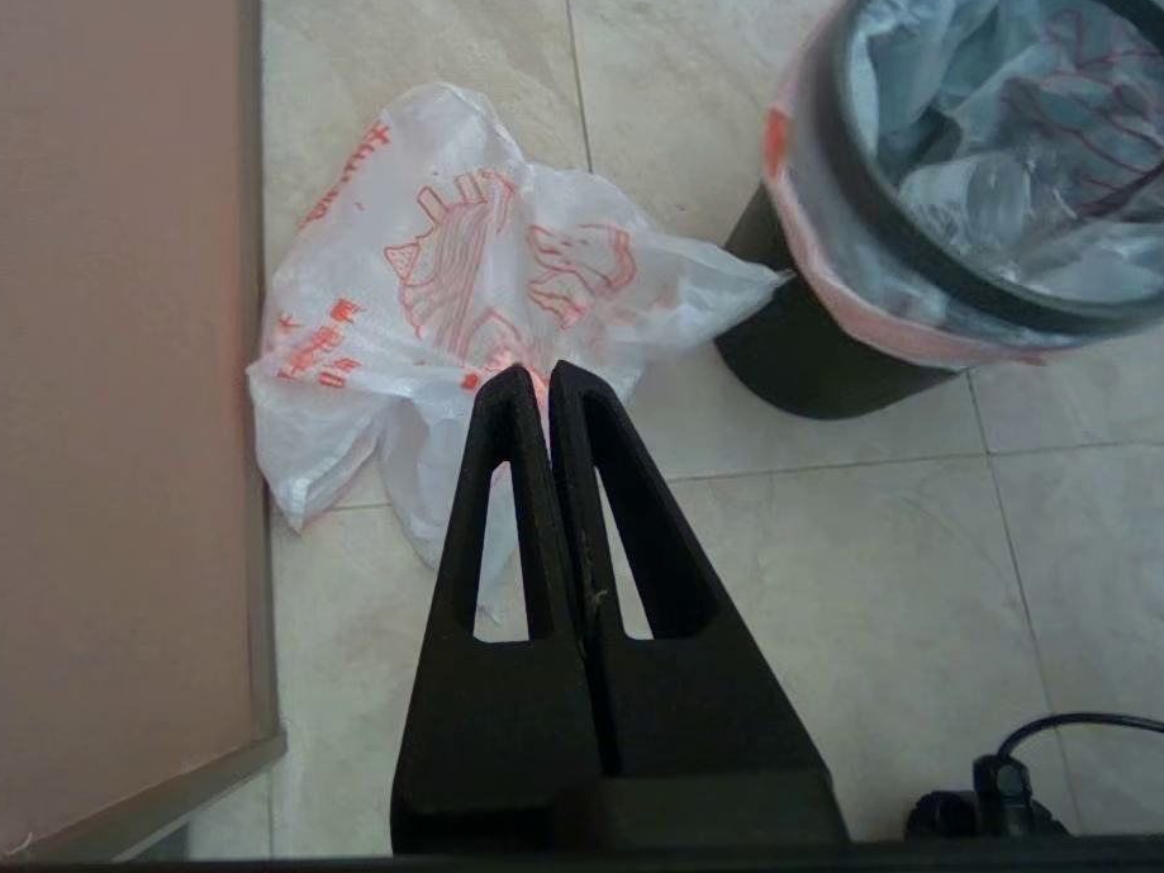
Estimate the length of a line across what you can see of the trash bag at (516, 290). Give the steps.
Physical size: about 30.2 cm
Edges: (390, 499), (588, 173)
Size in pixels = sqrt((588 - 390)^2 + (499 - 173)^2) = 381 px
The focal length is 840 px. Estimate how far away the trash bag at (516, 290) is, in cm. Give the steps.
Depth = focal length * physical size / size in pixels = 840 * 30.2 / 381 = 66.6 cm
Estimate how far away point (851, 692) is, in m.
0.653
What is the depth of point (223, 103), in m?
0.678
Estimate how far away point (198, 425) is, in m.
0.534
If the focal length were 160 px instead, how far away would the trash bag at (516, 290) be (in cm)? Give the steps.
Depth = focal length * physical size / size in pixels = 160 * 30.2 / 381 = 12.7 cm
